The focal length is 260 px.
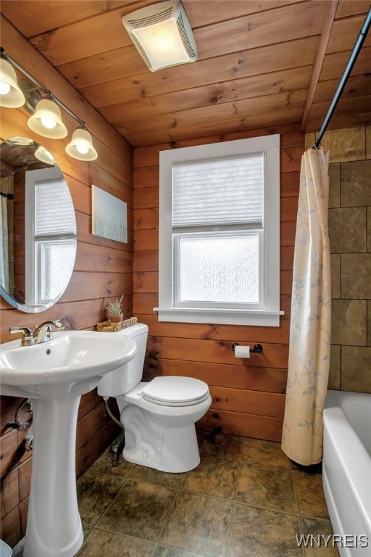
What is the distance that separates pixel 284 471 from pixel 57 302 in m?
1.63

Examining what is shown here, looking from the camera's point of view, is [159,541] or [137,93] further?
[137,93]

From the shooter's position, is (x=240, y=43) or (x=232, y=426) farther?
(x=232, y=426)

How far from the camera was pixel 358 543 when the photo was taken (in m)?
0.86

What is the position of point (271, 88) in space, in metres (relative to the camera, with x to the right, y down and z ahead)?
(0.50, -1.09, 1.52)

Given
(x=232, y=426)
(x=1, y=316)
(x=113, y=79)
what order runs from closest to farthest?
(x=1, y=316) → (x=113, y=79) → (x=232, y=426)

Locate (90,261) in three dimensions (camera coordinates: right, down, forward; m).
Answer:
(-0.59, -0.11, 1.64)

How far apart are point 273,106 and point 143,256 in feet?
4.43

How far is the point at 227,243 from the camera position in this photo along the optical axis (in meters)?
1.98

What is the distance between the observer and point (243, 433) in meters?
1.91

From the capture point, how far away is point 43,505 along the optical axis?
40.9 inches

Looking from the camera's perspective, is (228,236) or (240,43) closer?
(240,43)

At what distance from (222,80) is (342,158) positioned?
0.92m

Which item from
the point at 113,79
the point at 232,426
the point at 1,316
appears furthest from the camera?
the point at 232,426

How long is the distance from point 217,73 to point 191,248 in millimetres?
1079

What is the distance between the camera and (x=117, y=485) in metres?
1.46

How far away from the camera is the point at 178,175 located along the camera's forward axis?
80.9 inches

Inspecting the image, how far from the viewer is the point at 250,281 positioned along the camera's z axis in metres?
1.93

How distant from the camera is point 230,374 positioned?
1.92 meters

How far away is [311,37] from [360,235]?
3.61 feet

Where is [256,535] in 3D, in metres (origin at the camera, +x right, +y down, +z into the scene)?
(0.32, 1.15, 1.18)

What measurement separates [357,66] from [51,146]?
1550 millimetres

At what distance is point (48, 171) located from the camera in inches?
52.3
